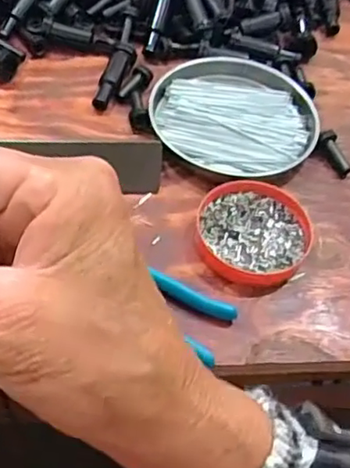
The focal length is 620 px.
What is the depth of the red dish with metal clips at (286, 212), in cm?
44.7
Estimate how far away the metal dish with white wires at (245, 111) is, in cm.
51.4
